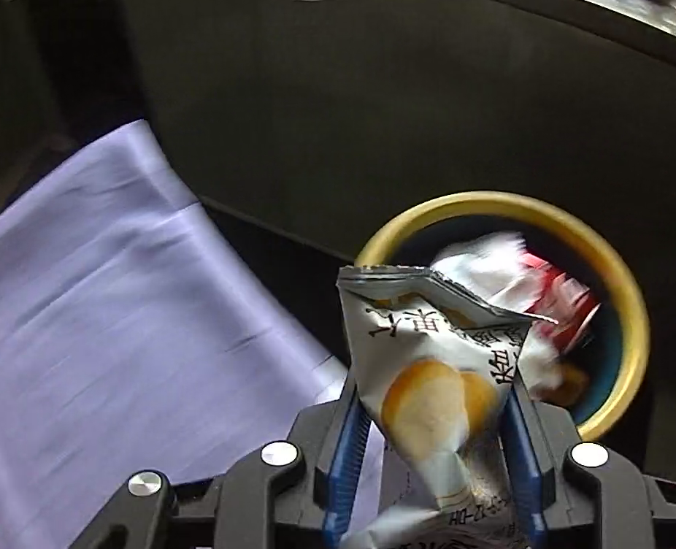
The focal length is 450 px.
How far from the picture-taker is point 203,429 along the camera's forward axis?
0.229m

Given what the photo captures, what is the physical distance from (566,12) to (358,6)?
28.3cm

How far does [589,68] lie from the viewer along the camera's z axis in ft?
1.444

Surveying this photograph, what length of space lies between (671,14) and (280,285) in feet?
3.119

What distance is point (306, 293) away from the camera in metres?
1.053

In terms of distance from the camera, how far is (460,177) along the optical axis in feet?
2.280

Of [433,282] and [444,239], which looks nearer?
[433,282]

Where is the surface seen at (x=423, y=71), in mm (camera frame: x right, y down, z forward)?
(110, -285, 579)

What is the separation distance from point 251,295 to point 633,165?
1.742 feet

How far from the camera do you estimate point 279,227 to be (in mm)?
1121

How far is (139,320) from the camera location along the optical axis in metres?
0.268

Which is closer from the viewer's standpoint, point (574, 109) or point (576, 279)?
point (576, 279)

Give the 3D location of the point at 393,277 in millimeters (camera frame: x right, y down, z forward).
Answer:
(13, 1, 104)

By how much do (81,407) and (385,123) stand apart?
603 millimetres

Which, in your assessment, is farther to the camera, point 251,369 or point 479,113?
point 479,113

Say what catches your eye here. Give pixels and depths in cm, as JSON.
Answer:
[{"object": "silver snack bag", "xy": [436, 410], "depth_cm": 8.6}]

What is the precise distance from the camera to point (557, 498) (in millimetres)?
62

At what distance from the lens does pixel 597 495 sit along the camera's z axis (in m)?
0.059
